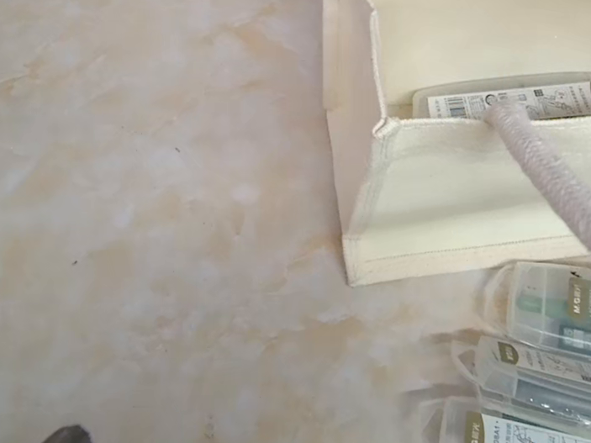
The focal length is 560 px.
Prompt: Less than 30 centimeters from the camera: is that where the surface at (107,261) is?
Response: nope

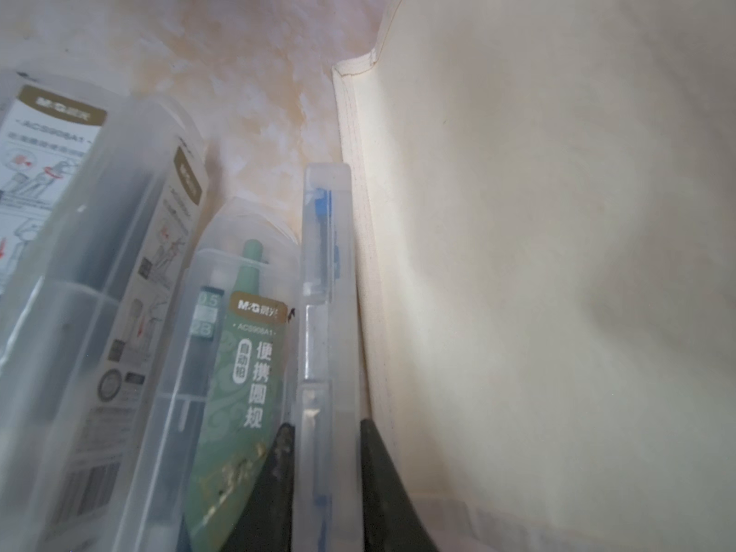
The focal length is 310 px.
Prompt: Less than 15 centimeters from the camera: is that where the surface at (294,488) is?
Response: yep

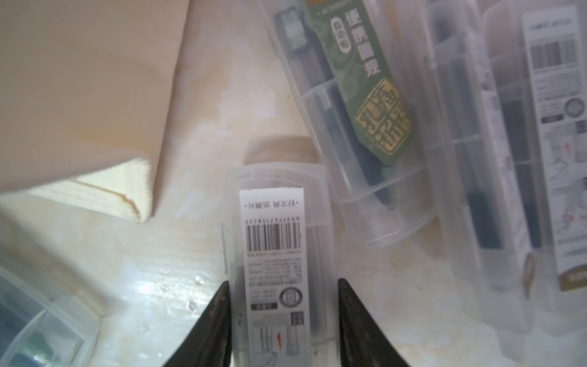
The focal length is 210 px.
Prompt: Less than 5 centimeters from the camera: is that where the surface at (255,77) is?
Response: nope

